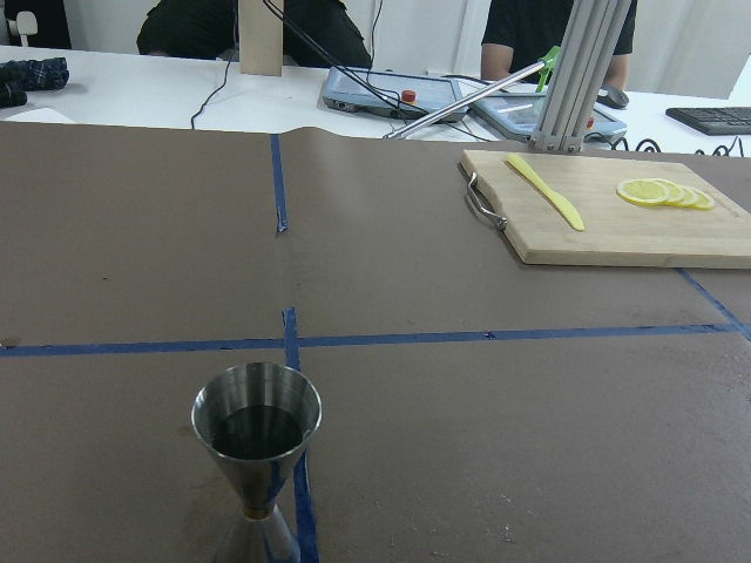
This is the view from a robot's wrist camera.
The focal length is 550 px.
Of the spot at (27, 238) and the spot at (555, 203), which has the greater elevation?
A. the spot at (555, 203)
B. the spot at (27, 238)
A. the spot at (555, 203)
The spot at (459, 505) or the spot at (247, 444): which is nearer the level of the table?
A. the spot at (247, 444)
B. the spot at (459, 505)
B. the spot at (459, 505)
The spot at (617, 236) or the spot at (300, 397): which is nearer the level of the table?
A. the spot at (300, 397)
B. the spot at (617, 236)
B. the spot at (617, 236)
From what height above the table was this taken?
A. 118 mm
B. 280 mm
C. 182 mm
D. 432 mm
B. 280 mm
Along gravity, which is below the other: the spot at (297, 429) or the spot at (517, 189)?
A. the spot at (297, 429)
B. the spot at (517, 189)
B. the spot at (517, 189)
